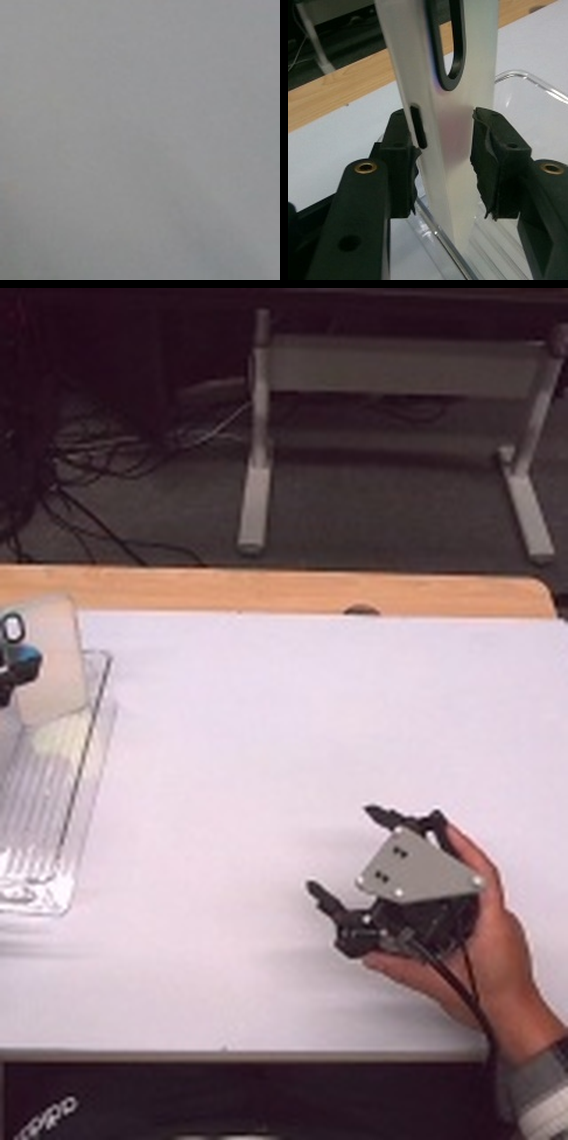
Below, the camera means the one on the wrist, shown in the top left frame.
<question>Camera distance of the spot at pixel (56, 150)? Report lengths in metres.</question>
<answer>0.184m.</answer>
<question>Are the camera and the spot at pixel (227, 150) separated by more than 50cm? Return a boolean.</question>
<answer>False</answer>
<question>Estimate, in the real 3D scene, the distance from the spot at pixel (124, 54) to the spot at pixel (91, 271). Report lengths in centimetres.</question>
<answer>10.4cm.</answer>
